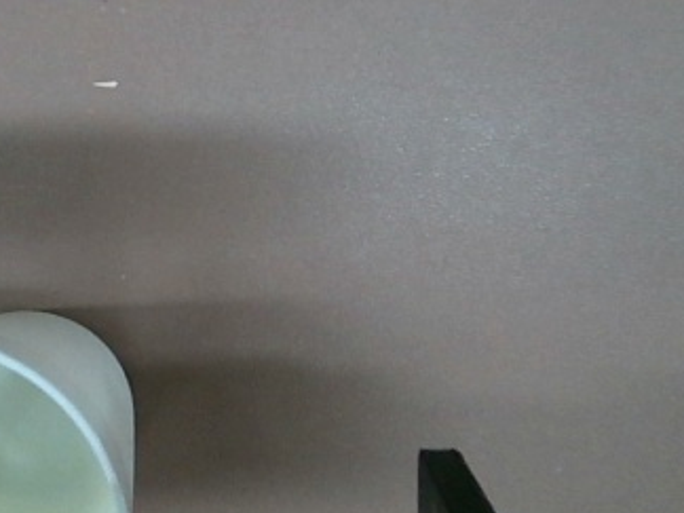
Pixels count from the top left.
| the spot at (x=450, y=136) camera depth | 22.6 centimeters |
| the spot at (x=543, y=340) camera depth | 23.5 centimeters |
| the spot at (x=549, y=72) depth estimate | 22.7 centimeters |
| Euclidean the spot at (x=630, y=87)–the spot at (x=450, y=136) | 5.1 centimeters |
| distance camera to the spot at (x=666, y=294) | 23.8 centimeters |
